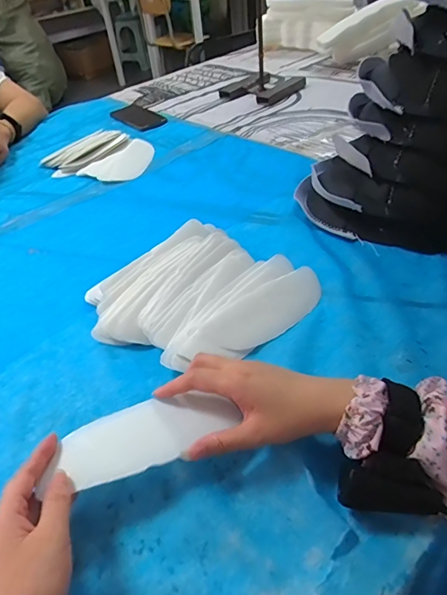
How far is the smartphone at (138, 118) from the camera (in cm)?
104.5
